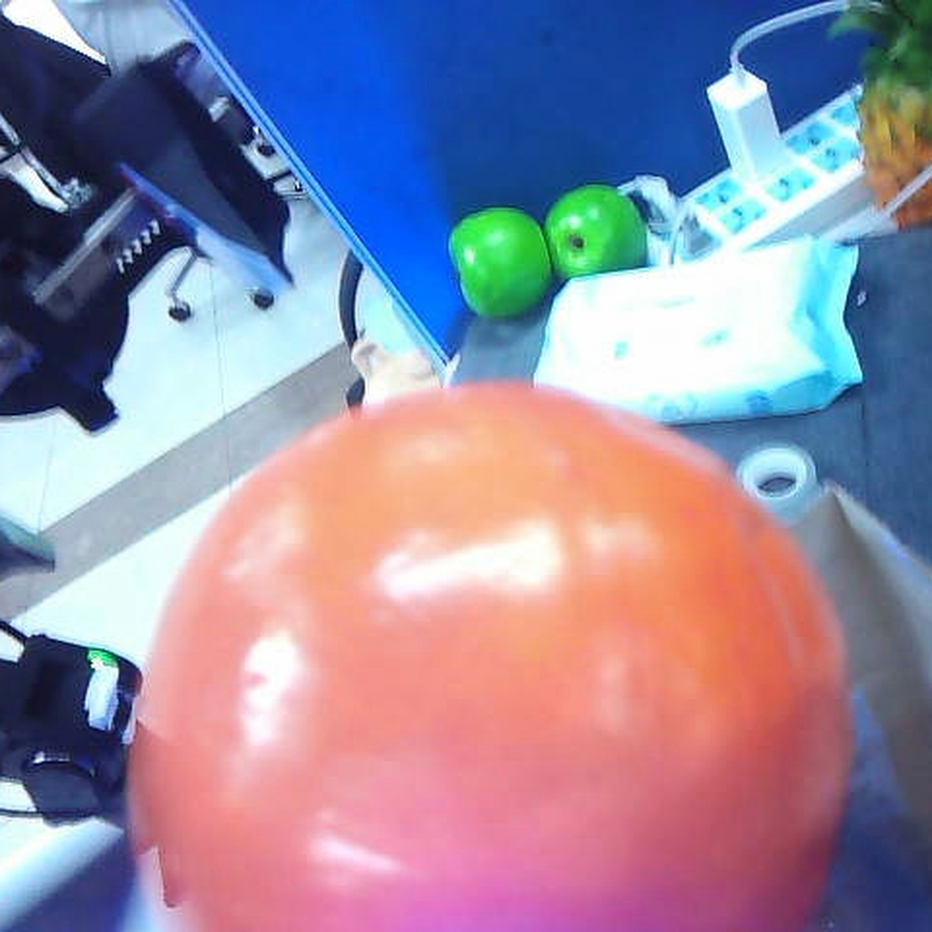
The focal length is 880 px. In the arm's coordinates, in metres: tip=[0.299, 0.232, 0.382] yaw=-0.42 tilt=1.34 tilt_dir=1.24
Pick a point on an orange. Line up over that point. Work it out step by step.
Orange: pixel (496, 663)
Spot straight below the gripper: (499, 806)
Offset right in the picture ≈ 0.015 m
Offset up in the picture ≈ -0.004 m
Picture right, in the arm's axes = (cos(yaw), sin(yaw)) = (cos(-0.42), sin(-0.42)) = (0.913, -0.408)
Picture up, in the arm's axes = (-sin(yaw), cos(yaw)) = (0.408, 0.913)
Move = offset right · picture right + offset up · picture up = 0.015 · (0.913, -0.408) + (-0.004) · (0.408, 0.913) = (0.012, -0.010) m
Target = tip + move = (0.299, 0.232) + (0.012, -0.010) = (0.311, 0.222) m
Distance to move = √(0.012² + (-0.010)²) = 0.016 m
Lined up before moving (within 0.02 m)? 0.016 < 0.02, so yes
